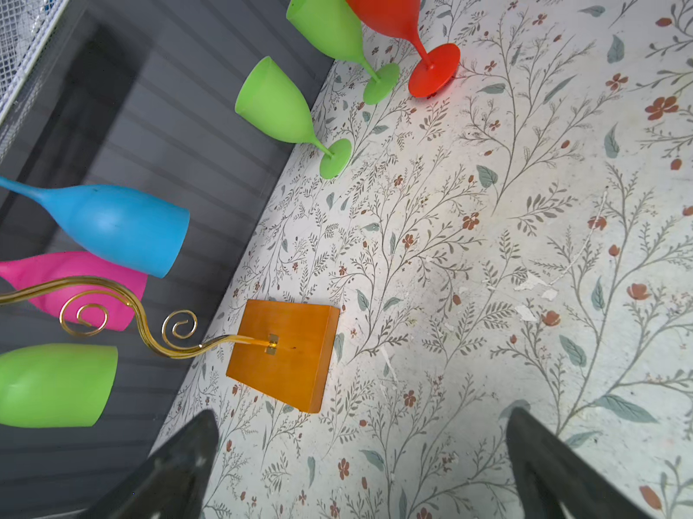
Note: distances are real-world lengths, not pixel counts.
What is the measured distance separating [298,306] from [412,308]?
0.567 ft

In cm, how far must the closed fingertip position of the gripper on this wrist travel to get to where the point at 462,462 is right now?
19.9

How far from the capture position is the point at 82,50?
453 mm

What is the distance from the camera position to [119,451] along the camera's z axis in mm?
630

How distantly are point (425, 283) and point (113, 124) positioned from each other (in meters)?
0.550

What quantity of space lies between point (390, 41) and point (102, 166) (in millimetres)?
530

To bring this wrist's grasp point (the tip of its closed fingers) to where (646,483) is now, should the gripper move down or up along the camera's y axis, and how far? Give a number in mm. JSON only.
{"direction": "down", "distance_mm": 76}

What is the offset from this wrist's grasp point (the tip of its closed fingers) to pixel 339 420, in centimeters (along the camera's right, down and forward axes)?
(-1.2, 12.0, 23.6)

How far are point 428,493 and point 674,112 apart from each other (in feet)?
1.144

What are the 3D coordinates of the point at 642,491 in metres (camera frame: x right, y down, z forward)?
(0.179, 0.131, 0.167)

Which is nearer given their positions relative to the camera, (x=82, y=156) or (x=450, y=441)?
(x=450, y=441)

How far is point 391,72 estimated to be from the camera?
0.482 m

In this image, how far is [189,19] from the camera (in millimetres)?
516

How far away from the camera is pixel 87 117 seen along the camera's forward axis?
47.5 cm

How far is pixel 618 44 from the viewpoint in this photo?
25.6cm

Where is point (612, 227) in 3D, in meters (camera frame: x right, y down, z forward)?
(0.208, -0.023, 0.217)

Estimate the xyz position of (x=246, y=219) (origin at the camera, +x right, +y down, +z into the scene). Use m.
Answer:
(-0.222, -0.084, 0.668)

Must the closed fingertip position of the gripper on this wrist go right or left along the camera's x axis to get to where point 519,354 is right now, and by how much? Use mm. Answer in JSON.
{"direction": "right", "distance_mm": 138}

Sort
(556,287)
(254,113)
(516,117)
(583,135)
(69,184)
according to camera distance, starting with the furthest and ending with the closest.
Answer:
(69,184) → (254,113) → (516,117) → (583,135) → (556,287)

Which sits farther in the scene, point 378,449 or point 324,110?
point 324,110

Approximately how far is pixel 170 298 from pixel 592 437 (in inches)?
26.71

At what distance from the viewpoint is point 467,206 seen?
12.18 inches

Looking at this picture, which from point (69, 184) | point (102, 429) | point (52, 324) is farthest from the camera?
point (102, 429)

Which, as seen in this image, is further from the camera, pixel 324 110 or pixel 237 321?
pixel 324 110

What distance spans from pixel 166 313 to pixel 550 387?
0.663 metres

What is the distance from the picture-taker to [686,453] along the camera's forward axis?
0.525 feet

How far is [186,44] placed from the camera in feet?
1.720
